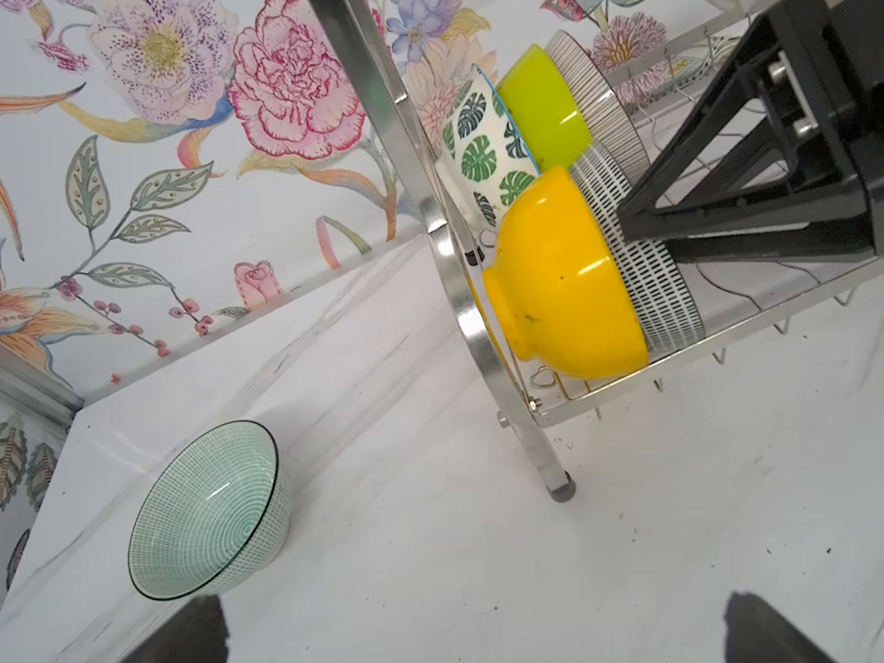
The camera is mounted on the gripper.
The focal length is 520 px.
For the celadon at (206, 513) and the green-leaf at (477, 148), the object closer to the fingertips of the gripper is the green-leaf.
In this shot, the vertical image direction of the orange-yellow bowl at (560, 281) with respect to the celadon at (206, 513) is up.
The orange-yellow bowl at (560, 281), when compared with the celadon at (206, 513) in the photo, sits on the right.
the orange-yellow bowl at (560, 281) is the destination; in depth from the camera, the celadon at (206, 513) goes closer
